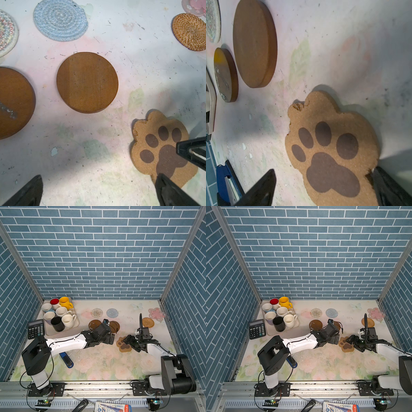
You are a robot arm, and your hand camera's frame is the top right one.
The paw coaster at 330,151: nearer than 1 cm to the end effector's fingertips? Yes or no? no
